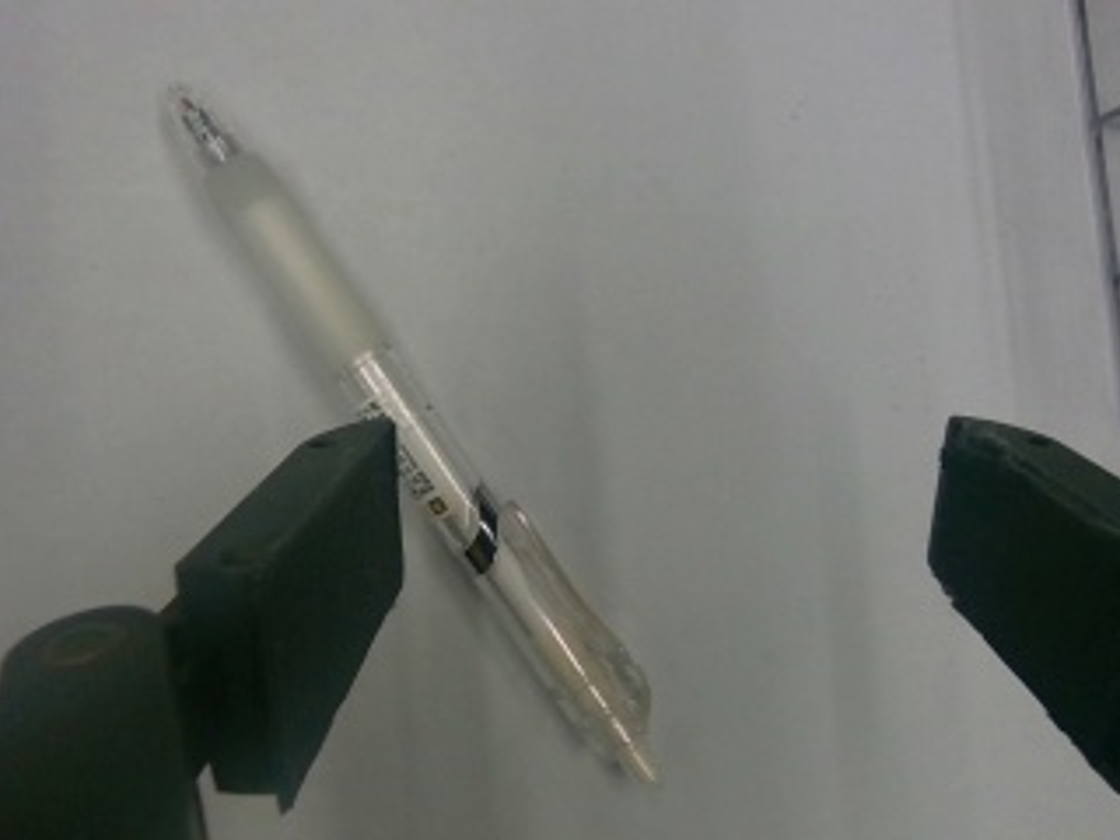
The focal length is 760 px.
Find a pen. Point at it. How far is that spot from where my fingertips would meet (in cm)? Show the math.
Where the fingertips would meet: at (657, 463), depth ≈ 11.2 cm
Pen: at (589, 673), depth ≈ 14.0 cm
Forward = object depth - fingertip depth = 14.0 - 11.2 = 2.8 cm
Right of the fingertips ≈ -1.0 cm
Down from the fingertips ≈ 4.0 cm
Straight-line distance = sqrt(forward^2 + right^2 + down^2) = sqrt(2.8^2 + (-1.0)^2 + 4.0^2) = 5.0 cm
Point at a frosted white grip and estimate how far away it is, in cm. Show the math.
Pixel: (267, 218)
Edge pixels: (225, 163), (360, 351)
Apparent size = sqrt((360 - 225)^2 + (351 - 163)^2) = 231 px
Actual size ≈ 3.9 cm
Depth = focal length * actual size / apparent size = 760 * 3.9 / 231 = 12.8 cm
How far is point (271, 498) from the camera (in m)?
0.07
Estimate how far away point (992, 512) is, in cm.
8.6
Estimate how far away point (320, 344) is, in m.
0.13
